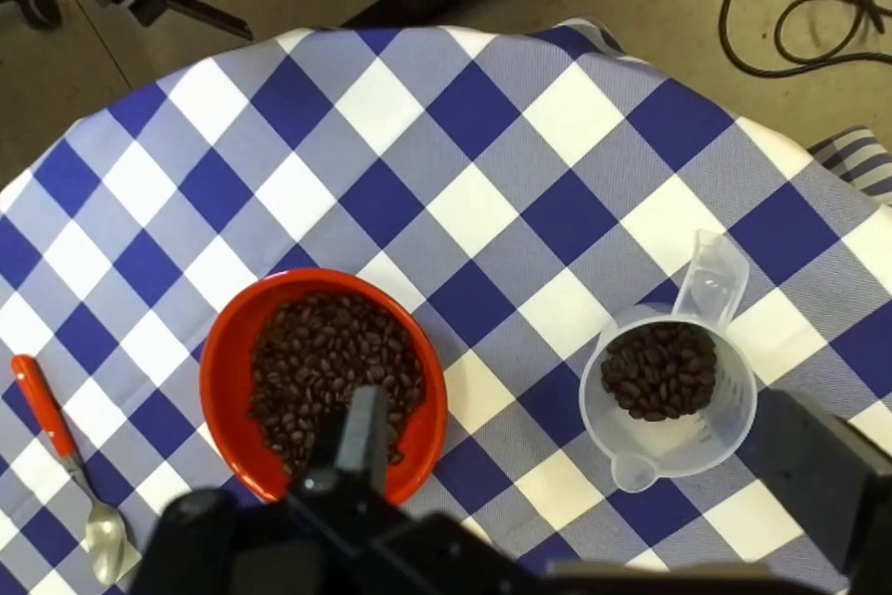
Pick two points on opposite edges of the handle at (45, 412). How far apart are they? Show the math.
Physical span ≈ 9.0 cm
Endpoints: (18, 355), (66, 457)
Span in the image = √((66 − 18)² + (457 − 355)²) = 113 px
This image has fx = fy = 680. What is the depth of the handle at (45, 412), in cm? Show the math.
Distance from the camera = focal length × physical span / span in the image = 680 × 9.0 / 113 = 54.2 cm
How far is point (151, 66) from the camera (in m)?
1.332
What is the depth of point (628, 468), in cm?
36.4
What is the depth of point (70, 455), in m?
0.556
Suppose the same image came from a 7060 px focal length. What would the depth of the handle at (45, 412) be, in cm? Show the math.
Distance from the camera = focal length × physical span / span in the image = 7060 × 9.0 / 113 = 562.3 cm
